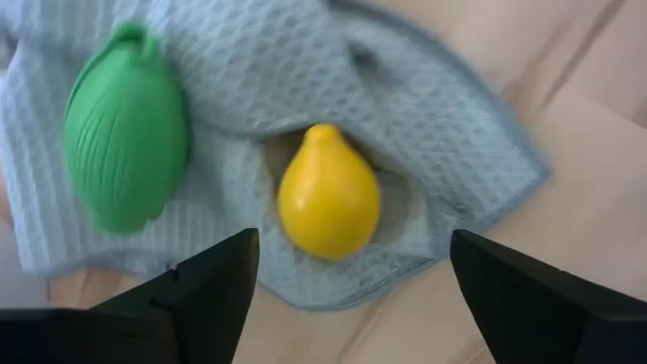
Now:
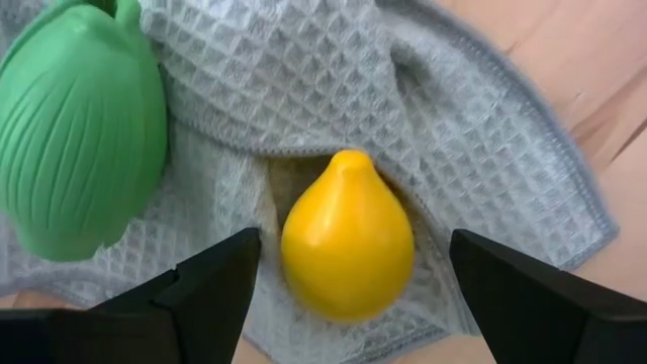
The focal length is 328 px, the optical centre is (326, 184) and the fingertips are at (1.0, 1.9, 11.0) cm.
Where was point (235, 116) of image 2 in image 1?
[234, 111]
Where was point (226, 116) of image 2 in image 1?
[227, 112]
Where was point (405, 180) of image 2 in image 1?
[376, 146]
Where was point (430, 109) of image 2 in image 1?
[387, 88]
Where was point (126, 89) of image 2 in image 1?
[156, 103]
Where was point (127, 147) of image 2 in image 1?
[159, 148]
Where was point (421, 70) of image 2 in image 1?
[373, 58]
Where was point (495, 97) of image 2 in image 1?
[436, 71]
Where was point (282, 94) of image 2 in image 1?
[268, 90]
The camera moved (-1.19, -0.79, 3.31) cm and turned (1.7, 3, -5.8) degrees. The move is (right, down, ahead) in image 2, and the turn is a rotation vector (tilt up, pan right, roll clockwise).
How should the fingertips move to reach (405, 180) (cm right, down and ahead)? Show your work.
Same point in image 1: (376, 146)
Lens distortion: small
Corrected for the turn = (376, 146) rotated by (-1.7, -3, 5.8) degrees = (362, 160)
Parallax in x = 362 - 405 = -43 px
Pixels from centre = 362 - 326 = 36 px
Depth = (focal length · move right - pixels from centre · move ahead) / parallax = (328 · (-1.19) - 36 · 3.31) / (-43) = (-390.32 - 119.16) / (-43) = -509.48 / (-43) = 11.8 cm
Right of the camera = (x - centre x) · depth / focal length = (405 - 326) · 11.8 / 328 = 2.8 cm
Down from the camera = (y - centre y) · depth / focal length = (180 - 184) · 11.8 / 328 = -0.1 cm
From the fingertips = (right, down, depth) - fingertips = (2.8, -0.1, 11.8) - (1.0, 1.9, 11.0) = (1.8, -2.0, 0.8) cm
If I closed now, would that point be between the fingertips? no
